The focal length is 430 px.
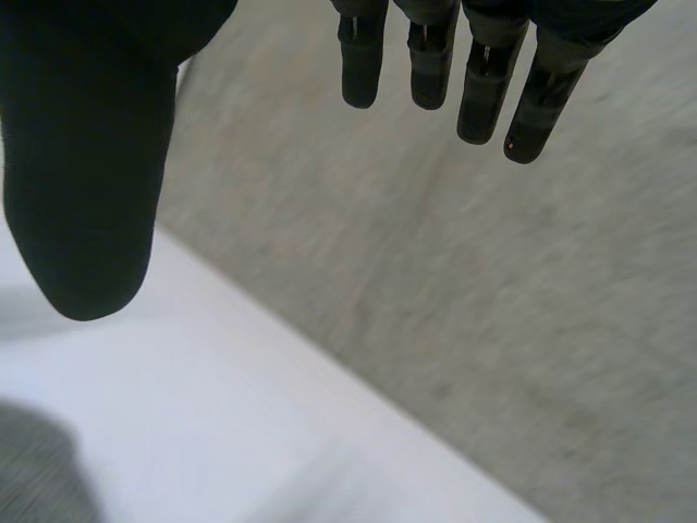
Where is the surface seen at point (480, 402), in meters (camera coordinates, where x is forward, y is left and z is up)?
(0.668, -0.213, -0.226)

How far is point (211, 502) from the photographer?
394 millimetres

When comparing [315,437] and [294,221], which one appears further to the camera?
[294,221]

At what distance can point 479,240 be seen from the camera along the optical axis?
0.653 m

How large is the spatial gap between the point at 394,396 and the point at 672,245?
1.497ft

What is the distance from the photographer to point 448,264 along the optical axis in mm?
675

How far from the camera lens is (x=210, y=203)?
0.891 meters

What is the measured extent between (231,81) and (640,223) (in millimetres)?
749

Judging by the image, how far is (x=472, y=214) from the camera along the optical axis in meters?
0.655

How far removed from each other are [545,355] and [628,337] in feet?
0.359

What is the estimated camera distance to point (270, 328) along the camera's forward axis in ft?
2.424

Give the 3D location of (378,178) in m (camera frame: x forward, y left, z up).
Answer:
(0.720, -0.057, 0.134)

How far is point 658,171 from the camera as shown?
55.0 cm

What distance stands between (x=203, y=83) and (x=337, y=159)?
0.364 meters

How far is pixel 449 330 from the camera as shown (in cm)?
68.1

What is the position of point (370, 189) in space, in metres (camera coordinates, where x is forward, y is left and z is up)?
(0.727, -0.044, 0.116)

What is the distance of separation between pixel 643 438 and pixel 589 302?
194 millimetres

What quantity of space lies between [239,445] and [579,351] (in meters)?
0.473

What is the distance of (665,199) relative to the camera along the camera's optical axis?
0.547 meters

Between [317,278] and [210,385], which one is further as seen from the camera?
[317,278]
